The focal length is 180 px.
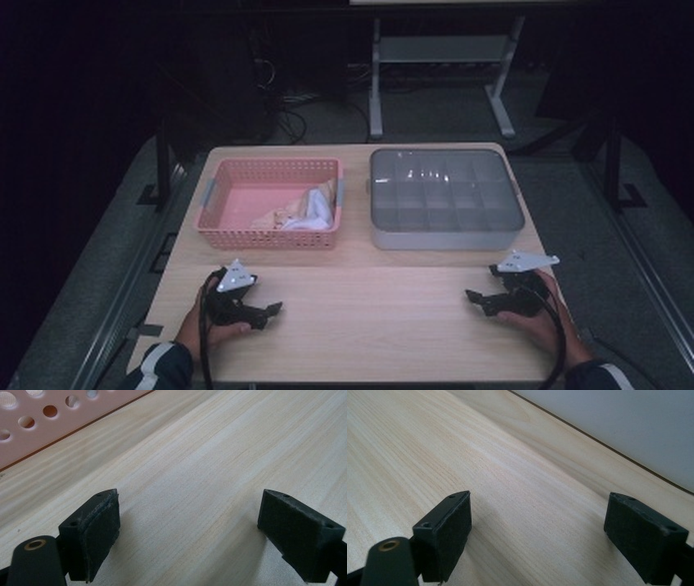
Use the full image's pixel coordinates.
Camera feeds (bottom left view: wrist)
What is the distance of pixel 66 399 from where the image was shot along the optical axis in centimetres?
11.5

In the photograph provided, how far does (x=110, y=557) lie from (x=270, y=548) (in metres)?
0.09

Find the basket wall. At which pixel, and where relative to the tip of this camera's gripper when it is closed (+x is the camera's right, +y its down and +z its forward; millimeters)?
(50, 418), offset (-90, -53, 2)

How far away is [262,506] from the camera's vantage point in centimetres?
8.6

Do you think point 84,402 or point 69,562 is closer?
point 69,562

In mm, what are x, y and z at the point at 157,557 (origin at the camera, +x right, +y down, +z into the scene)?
(-9, 37, 95)

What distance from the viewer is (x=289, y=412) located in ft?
0.49

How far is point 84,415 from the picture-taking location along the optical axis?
0.427 feet

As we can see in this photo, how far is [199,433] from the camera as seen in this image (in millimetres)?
137

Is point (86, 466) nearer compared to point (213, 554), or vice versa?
point (213, 554)

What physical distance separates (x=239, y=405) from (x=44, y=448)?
0.519 feet

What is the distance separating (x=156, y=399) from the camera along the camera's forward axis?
6.17 inches

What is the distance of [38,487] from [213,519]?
113 mm

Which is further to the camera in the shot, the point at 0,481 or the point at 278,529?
the point at 0,481

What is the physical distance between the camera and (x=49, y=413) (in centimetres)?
11.5

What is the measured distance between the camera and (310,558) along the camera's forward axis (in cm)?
6.3

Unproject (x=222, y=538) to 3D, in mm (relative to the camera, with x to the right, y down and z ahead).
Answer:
(28, 28, 99)

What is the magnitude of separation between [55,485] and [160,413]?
94 mm
